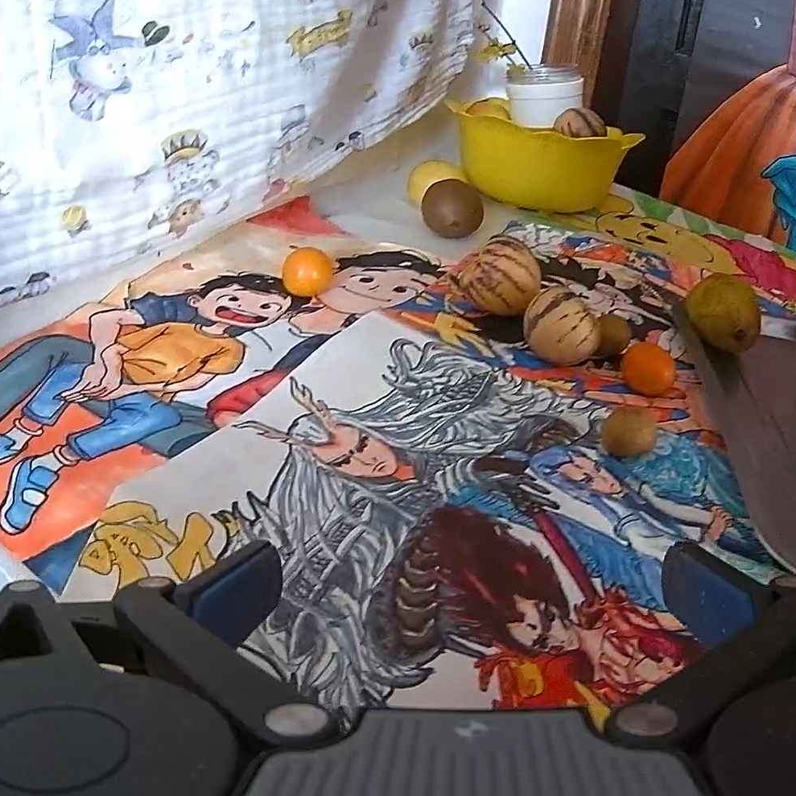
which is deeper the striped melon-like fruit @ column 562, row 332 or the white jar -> The white jar
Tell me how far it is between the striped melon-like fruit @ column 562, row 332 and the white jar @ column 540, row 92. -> 348 millimeters
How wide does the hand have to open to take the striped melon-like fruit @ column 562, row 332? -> 46 millimeters
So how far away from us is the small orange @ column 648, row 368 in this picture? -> 338 millimeters
